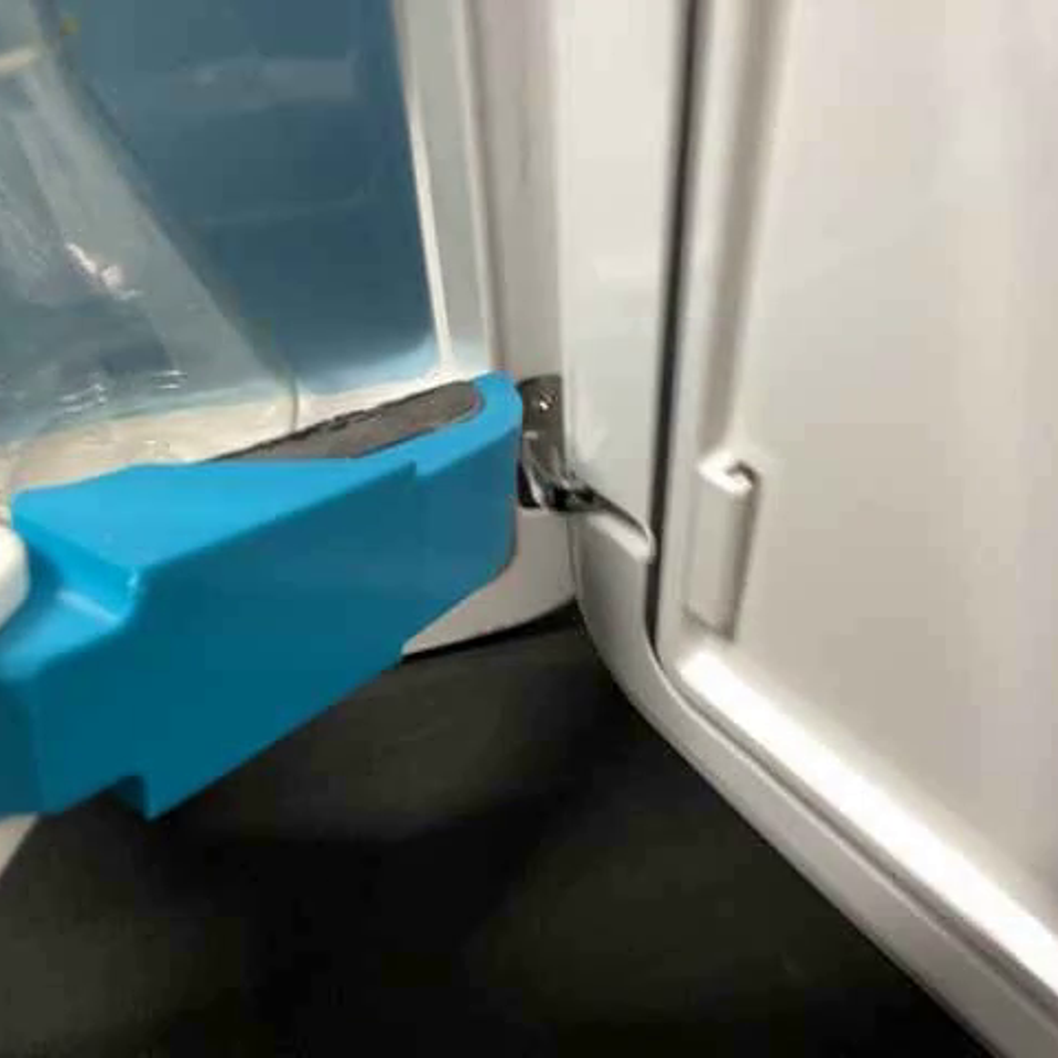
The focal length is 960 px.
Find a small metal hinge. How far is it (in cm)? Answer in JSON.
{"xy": [549, 486], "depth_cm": 19.6}
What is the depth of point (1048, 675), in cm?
12.8
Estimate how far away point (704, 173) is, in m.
0.13
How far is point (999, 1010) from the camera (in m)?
0.15
